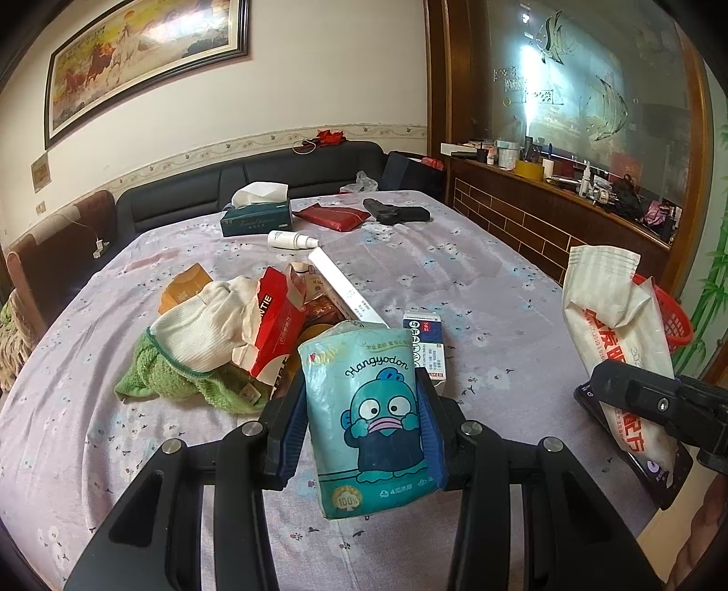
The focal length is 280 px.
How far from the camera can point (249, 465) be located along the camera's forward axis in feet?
0.202

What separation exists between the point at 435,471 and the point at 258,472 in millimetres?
52

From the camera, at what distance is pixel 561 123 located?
25.81 inches

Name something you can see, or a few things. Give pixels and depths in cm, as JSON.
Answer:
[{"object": "large table", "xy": [455, 282], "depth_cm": 35.6}, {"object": "teal tissue pack", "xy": [371, 423], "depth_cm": 9.2}]

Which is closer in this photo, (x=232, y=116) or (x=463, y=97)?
(x=463, y=97)

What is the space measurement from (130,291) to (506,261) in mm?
637

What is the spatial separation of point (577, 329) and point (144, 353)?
11.51 inches

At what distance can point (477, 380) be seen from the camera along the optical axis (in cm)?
22.5

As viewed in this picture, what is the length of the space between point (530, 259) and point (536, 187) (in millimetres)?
246

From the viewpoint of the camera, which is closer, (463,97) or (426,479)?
(426,479)

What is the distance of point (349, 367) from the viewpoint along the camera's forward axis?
0.103 metres

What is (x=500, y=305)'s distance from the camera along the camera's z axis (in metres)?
0.314

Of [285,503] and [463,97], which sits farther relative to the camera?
[463,97]

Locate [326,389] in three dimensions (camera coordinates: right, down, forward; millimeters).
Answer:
(-13, 32, 100)

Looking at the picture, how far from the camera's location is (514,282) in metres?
0.358

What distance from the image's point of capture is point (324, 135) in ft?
4.898

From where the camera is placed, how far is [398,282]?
361 mm

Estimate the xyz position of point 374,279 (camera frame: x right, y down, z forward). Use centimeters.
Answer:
(1.5, -3.0, 36.9)
